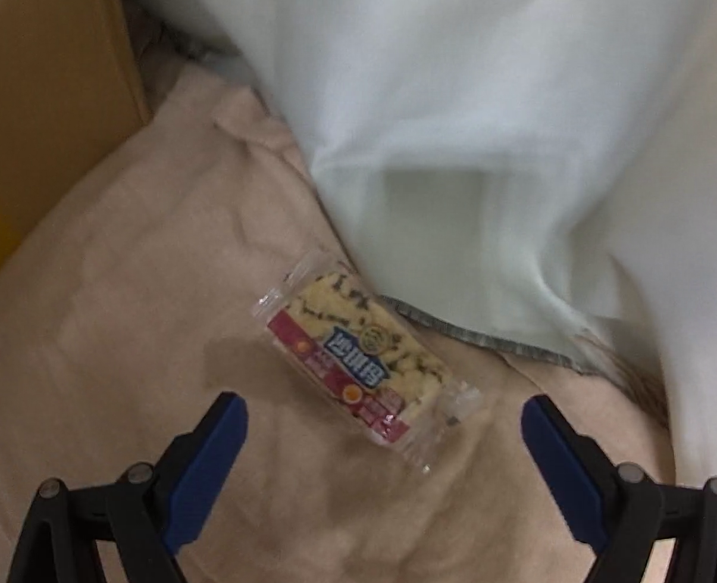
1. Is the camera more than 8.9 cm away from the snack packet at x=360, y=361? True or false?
True
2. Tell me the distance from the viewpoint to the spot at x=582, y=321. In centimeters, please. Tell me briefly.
The spot at x=582, y=321 is at a depth of 17.1 cm.
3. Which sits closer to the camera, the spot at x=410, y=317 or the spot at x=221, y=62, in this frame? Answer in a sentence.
Out of the spot at x=410, y=317 and the spot at x=221, y=62, closest to the camera is the spot at x=410, y=317.
